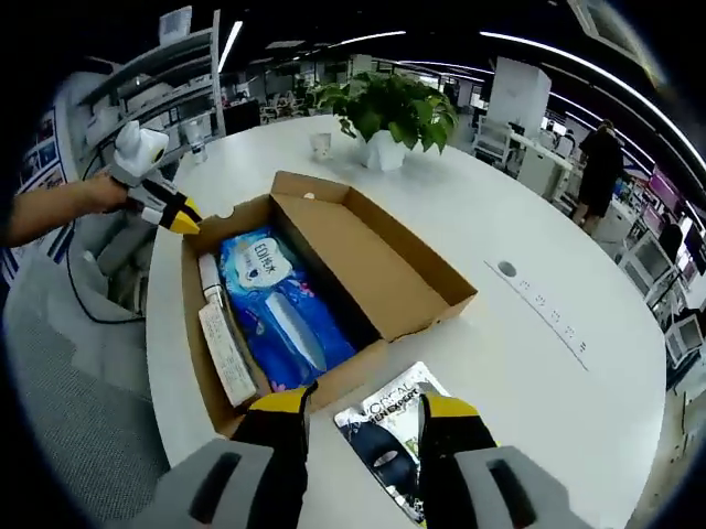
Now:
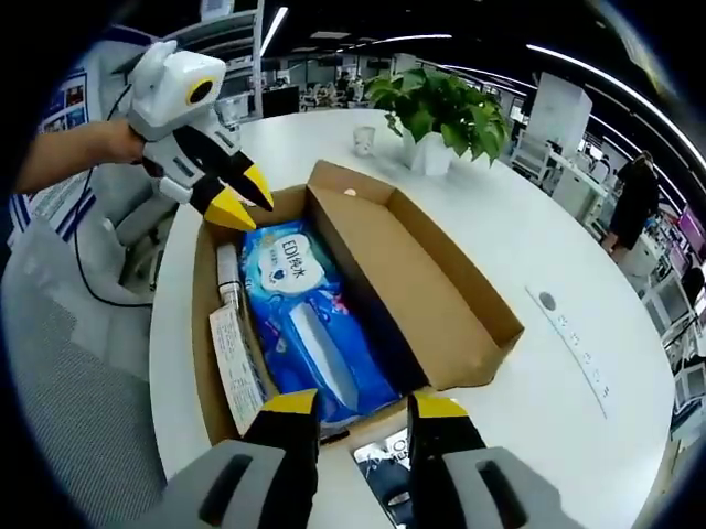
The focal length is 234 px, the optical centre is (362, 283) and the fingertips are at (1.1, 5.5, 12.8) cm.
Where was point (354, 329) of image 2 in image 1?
[319, 307]
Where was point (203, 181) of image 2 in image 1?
[167, 208]
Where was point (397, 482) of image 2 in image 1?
[379, 442]
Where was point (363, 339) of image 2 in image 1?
[328, 314]
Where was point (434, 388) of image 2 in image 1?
[385, 340]
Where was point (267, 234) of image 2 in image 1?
[241, 241]
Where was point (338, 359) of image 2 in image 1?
[308, 332]
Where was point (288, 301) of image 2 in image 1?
[263, 293]
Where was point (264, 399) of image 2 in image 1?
[250, 373]
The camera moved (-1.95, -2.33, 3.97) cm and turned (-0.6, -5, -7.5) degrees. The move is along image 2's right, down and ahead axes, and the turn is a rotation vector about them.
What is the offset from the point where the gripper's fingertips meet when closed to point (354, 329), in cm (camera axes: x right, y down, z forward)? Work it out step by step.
Same point in image 1: (319, 307)
Lens distortion: small
Corrected for the turn = (319, 307) rotated by (0.6, 5, 7.5) degrees = (337, 300)
Disparity in y = 300 - 329 = -29 px
Pixels from centre = 300 - 283 = 17 px
Depth = (focal length * move down - pixels from centre * move ahead) / disparity = (234 * (-2.33) - 17 * 3.97) / (-29) = (-545.22 - 67.49) / (-29) = -612.71 / (-29) = 21.1 cm
Right of the camera = (x - centre x) * depth / focal length = (354 - 362) * 21.1 / 234 = -0.7 cm
Down from the camera = (y - centre y) * depth / focal length = (329 - 283) * 21.1 / 234 = 4.1 cm
Offset = (right, down, depth) - fingertips = (-0.7, 4.1, 21.1) - (1.1, 5.5, 12.8) = (-1.8, -1.4, 8.3) cm
Between the fingers? no
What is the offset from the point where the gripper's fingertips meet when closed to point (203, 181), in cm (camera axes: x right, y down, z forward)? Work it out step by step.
Same point in image 1: (167, 208)
Lens distortion: too large to triangulate
Estimated depth ~ 14.4 cm
Right of the camera ~ -13.0 cm
Down from the camera ~ -8.4 cm
Offset = (right, down, depth) - fingertips = (-13.0, -8.4, 14.4) - (1.1, 5.5, 12.8) = (-14.1, -13.9, 1.6) cm
Between the fingers? no
